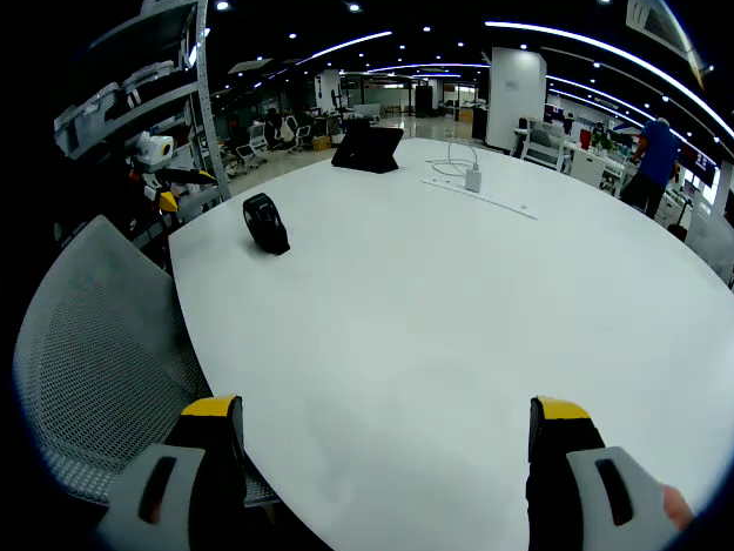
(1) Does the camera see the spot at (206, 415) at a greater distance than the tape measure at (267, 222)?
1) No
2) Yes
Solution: 1
